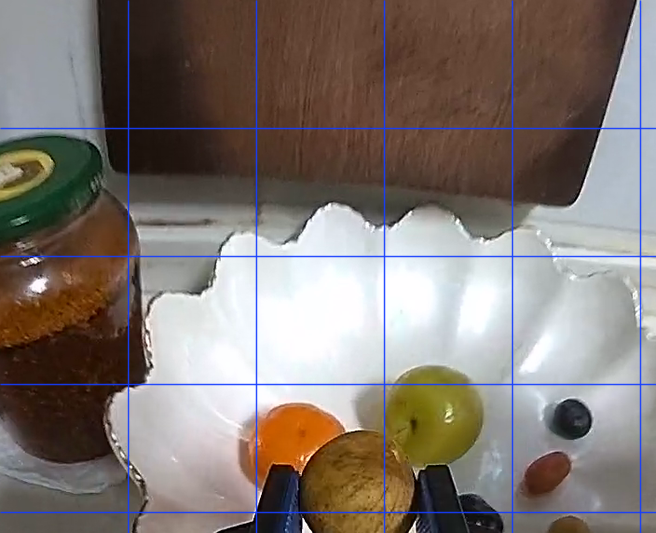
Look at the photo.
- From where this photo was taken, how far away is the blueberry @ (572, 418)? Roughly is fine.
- around 28 cm
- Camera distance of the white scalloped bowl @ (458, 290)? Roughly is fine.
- around 35 cm
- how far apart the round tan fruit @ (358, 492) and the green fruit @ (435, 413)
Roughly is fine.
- around 15 cm
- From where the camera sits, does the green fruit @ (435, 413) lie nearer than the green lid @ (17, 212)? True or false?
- false
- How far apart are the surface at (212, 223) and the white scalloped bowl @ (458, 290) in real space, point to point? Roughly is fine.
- around 16 cm
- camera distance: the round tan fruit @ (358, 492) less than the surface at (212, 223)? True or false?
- true
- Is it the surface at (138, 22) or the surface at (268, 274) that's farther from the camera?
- the surface at (268, 274)
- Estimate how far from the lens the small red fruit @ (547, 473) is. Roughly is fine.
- around 25 cm
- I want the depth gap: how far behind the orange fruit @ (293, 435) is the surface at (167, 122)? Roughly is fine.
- around 5 cm
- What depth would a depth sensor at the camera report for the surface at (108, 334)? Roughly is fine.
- around 23 cm
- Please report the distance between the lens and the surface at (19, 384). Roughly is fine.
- around 21 cm
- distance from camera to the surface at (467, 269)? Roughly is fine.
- around 34 cm
